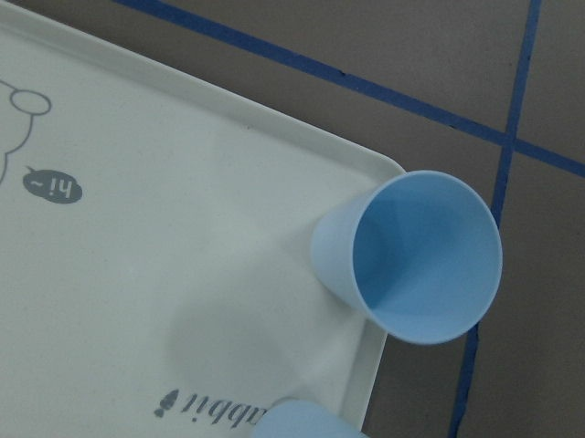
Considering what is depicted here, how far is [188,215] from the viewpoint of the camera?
9.29 inches

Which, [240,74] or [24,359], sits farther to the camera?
[240,74]

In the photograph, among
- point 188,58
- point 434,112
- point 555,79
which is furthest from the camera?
point 555,79

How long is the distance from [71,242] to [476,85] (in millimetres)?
276

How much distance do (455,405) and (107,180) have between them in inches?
10.22

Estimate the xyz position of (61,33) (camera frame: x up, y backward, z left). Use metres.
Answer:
(0.096, -0.216, 0.118)

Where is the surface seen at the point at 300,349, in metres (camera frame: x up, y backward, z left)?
(-0.076, -0.251, -0.004)

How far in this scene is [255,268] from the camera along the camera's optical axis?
245 millimetres

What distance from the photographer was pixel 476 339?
0.290 m

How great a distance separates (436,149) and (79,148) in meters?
0.218

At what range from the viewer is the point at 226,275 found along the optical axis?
0.241 metres

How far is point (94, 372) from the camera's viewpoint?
22.1cm

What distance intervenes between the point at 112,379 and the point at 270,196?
0.130 metres

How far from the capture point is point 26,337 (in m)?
0.212

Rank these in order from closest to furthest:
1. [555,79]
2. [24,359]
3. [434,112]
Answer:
1. [24,359]
2. [434,112]
3. [555,79]

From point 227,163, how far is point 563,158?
0.252 meters

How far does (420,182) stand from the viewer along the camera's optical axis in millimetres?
195

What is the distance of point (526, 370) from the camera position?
30.1 cm

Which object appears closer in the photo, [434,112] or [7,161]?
[7,161]

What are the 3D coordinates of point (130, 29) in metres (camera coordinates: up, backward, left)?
(0.106, -0.233, 0.089)

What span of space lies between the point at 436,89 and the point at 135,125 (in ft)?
0.638

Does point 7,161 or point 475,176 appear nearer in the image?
point 7,161

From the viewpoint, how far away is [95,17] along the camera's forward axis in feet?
0.750
